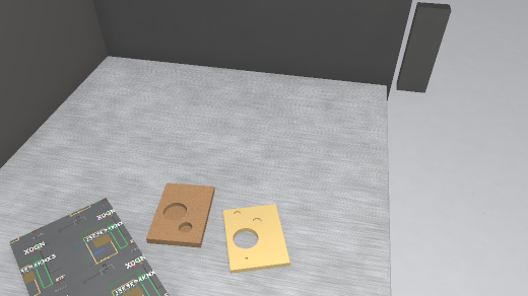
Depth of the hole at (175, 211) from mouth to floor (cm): 0.8cm
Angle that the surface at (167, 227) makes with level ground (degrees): 0°
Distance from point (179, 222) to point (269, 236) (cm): 15.1cm
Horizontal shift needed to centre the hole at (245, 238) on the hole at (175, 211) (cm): 13.2cm
